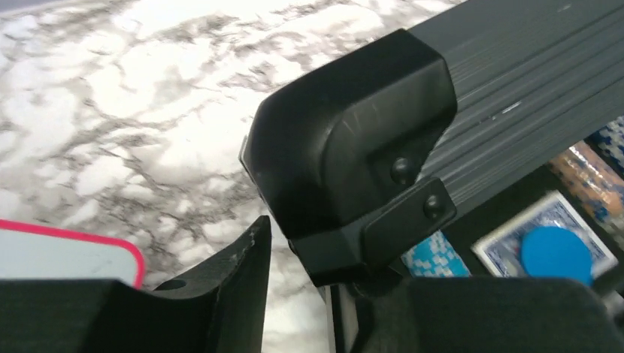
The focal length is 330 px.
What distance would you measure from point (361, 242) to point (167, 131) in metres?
0.327

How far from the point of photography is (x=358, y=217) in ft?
0.291

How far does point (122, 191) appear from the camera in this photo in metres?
0.336

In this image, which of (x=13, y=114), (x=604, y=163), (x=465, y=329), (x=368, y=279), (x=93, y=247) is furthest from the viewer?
(x=13, y=114)

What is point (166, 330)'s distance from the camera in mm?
45

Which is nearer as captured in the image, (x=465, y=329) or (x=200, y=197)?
(x=465, y=329)

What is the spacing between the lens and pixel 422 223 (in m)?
0.094

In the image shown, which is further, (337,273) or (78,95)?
(78,95)

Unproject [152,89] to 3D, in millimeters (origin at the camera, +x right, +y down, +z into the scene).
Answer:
(-184, -100, 378)

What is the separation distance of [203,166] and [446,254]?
248mm

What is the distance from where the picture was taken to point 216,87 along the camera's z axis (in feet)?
1.239

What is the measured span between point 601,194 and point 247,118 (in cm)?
33.0

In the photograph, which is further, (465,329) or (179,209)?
(179,209)

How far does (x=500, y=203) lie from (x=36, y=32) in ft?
1.841

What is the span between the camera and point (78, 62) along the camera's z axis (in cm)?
39.4

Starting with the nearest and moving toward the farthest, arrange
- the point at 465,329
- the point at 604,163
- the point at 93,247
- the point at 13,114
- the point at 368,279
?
the point at 465,329 < the point at 368,279 < the point at 93,247 < the point at 604,163 < the point at 13,114

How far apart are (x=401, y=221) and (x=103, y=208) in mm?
337

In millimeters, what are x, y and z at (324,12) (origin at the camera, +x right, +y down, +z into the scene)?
(16, -208, 414)

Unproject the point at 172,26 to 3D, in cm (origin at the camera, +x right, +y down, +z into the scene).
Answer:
(-17.5, -18.8, 41.0)

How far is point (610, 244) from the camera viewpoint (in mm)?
256

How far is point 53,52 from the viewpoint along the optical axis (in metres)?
0.400

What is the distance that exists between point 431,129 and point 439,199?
0.068ft

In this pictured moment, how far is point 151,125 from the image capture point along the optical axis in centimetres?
36.2
